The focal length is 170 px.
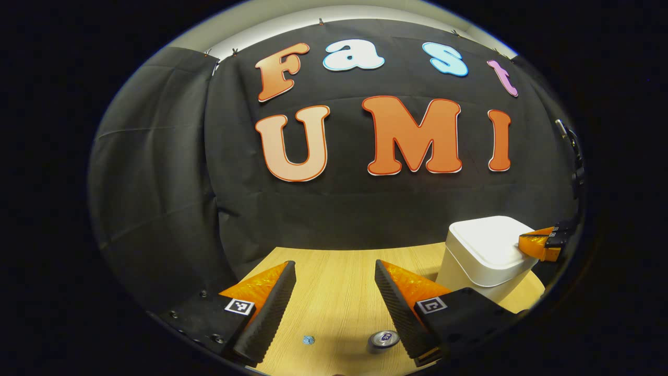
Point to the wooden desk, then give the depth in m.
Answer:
(334, 292), 0.427 m

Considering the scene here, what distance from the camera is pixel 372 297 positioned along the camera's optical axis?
382mm

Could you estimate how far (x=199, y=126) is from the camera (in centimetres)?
49.6

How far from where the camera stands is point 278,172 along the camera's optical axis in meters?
0.582

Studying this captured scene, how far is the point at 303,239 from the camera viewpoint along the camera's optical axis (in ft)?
2.181

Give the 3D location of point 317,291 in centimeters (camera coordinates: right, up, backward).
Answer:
(-4.9, -35.7, -43.9)

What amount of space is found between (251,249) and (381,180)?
65.2 centimetres

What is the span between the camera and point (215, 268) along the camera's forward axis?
52.2 cm

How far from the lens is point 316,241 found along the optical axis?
0.656 m

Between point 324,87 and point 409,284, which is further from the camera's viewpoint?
point 324,87

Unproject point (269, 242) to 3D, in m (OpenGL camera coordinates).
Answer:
(-0.295, -0.267, -0.695)

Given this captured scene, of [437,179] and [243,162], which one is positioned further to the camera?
[243,162]

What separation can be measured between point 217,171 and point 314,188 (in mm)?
426

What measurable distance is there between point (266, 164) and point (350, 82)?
0.446m

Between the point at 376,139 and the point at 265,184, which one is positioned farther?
the point at 265,184

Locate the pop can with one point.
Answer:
(383, 338)

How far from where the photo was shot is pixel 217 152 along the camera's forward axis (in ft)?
1.827

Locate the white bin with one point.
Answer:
(488,251)

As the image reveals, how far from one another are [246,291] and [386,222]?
0.555 meters

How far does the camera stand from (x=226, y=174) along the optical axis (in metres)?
0.583
